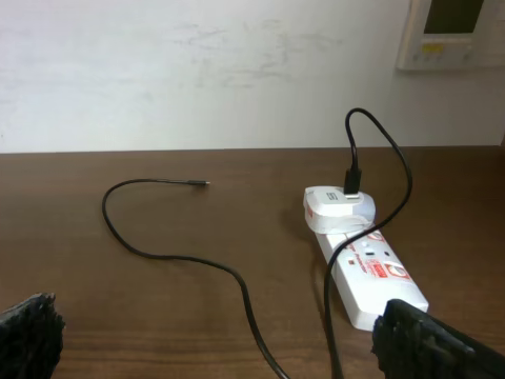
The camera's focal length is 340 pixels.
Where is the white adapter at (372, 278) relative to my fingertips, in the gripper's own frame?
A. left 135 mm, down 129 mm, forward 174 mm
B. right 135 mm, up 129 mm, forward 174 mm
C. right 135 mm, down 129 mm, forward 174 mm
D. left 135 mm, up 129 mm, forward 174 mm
C. right 135 mm, down 129 mm, forward 174 mm
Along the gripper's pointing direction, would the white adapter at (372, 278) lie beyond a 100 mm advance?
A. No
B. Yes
B. Yes
